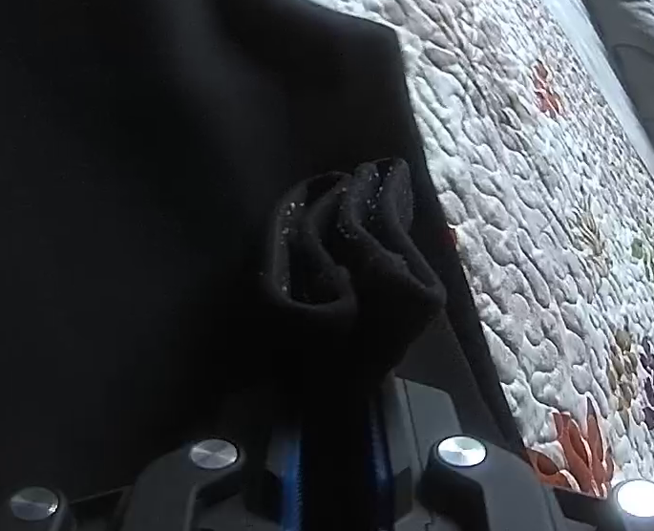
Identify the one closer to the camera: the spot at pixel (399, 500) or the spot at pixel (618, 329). The spot at pixel (399, 500).
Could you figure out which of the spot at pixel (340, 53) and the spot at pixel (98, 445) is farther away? The spot at pixel (340, 53).
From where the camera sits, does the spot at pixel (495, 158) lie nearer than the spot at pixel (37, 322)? Nope.
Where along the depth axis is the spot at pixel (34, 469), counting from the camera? 11.8 centimeters.
